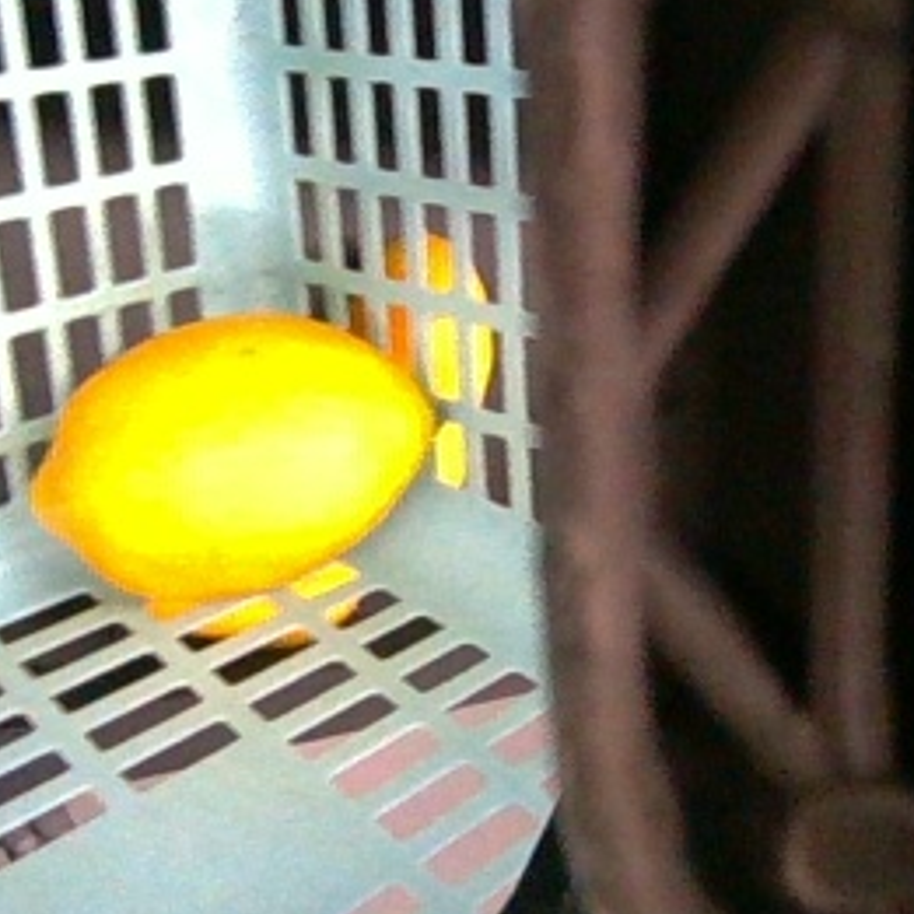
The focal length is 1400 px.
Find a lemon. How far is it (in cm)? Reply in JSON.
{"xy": [236, 449], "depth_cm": 30.5}
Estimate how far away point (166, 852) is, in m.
0.261
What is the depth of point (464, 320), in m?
0.317
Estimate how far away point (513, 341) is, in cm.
31.2
